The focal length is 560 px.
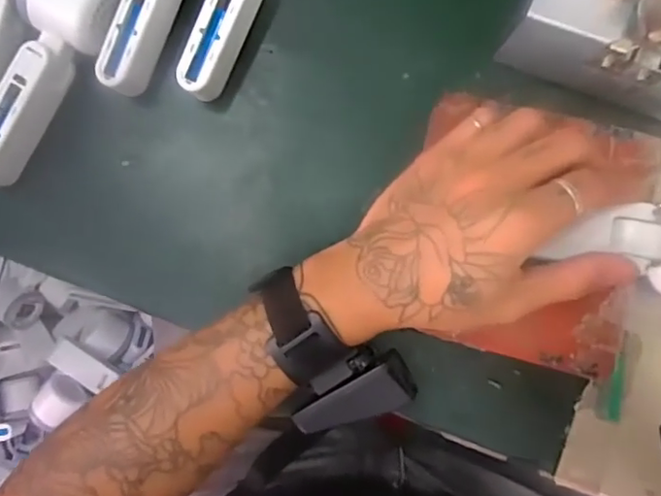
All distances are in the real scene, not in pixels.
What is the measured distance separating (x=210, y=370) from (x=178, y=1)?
0.243 m

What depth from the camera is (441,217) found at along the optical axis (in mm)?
288

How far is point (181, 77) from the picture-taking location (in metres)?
0.341

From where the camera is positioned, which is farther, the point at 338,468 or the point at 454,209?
the point at 338,468

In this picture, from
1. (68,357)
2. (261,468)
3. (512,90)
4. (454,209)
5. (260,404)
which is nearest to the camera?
(454,209)

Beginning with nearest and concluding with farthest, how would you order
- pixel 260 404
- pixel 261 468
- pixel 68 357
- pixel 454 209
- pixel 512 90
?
pixel 454 209 < pixel 260 404 < pixel 512 90 < pixel 261 468 < pixel 68 357

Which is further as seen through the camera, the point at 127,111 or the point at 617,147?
the point at 127,111

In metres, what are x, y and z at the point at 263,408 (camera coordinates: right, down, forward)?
(-0.038, 0.088, 0.317)

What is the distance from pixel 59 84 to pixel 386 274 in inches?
10.03

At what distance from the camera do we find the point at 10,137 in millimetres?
345

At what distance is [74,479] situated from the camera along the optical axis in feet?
0.986

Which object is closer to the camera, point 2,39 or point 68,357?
point 2,39

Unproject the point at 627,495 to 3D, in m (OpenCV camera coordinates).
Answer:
(0.180, 0.150, 0.377)

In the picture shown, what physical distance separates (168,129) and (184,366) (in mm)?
167

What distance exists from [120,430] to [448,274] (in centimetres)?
19.5

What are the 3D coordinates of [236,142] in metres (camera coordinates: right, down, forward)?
(-0.066, -0.074, 0.382)

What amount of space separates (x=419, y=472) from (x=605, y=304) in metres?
0.252

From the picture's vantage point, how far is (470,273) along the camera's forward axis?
28.5 centimetres

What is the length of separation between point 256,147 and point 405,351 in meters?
0.169

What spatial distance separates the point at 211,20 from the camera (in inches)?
13.46

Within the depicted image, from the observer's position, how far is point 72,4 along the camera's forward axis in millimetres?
344

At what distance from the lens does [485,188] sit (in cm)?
28.8

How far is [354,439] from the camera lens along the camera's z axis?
0.535 metres
